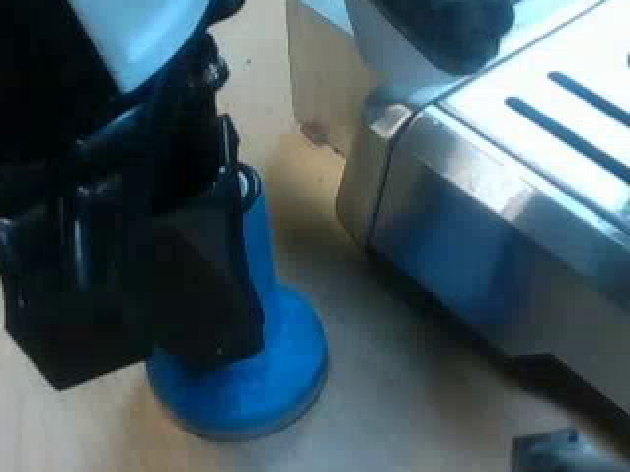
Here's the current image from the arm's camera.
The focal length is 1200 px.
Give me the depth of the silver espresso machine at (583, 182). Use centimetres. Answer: Around 30 cm
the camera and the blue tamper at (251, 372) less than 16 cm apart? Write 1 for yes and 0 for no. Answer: 0
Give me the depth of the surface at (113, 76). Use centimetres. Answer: Around 23 cm
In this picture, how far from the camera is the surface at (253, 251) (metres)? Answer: Around 0.30 m
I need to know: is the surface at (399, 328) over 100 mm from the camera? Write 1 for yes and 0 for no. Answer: 1
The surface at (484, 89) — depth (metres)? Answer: Around 0.33 m
